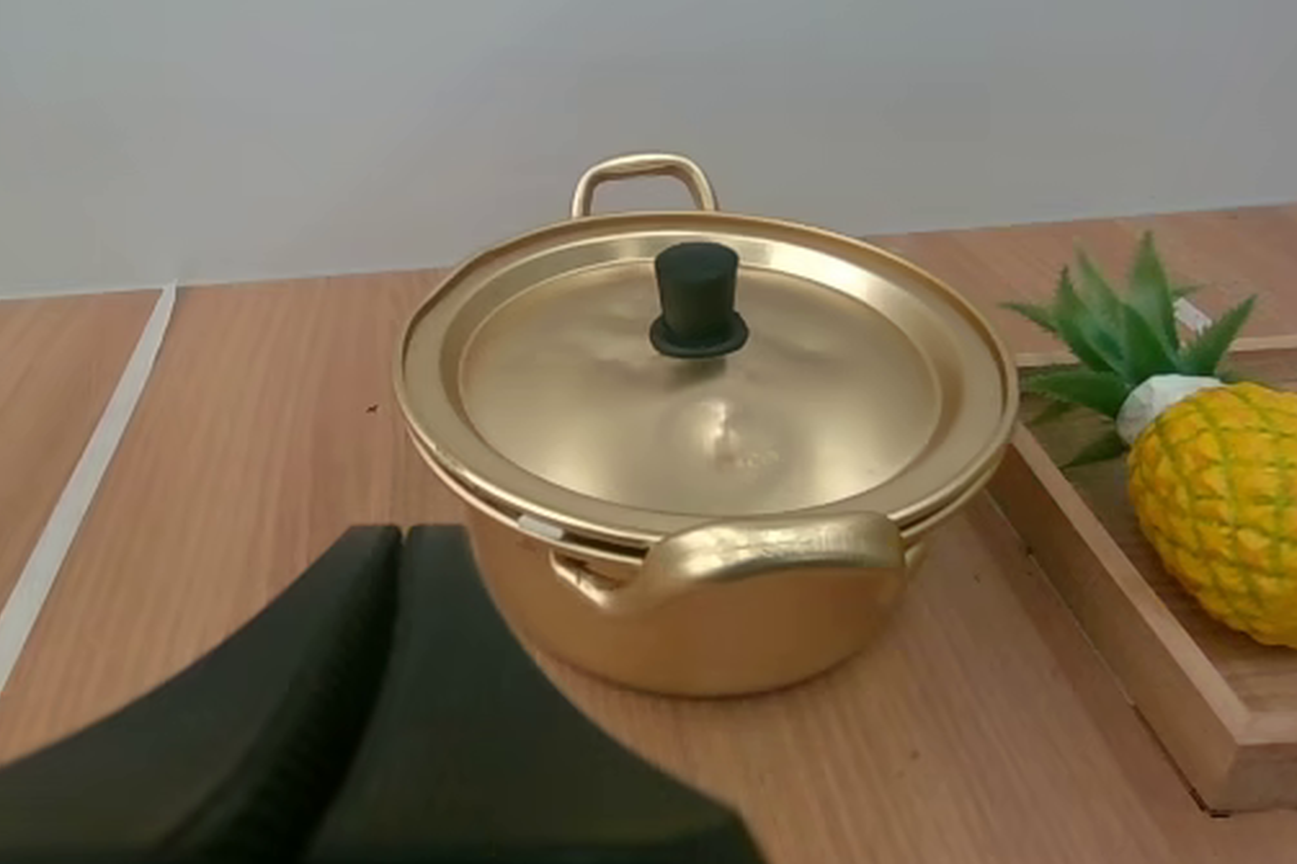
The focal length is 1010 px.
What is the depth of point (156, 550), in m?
0.332
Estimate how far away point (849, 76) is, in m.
0.453
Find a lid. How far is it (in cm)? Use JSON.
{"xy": [640, 377], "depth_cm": 27.2}
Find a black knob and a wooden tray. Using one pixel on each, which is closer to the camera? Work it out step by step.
Black knob: pixel (697, 326), depth ≈ 27.3 cm
Wooden tray: pixel (1231, 705), depth ≈ 22.9 cm
Comparison: 22.9 < 27.3
Closer to the camera: wooden tray
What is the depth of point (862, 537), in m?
0.192
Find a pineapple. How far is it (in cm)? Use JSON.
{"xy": [1226, 455], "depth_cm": 25.1}
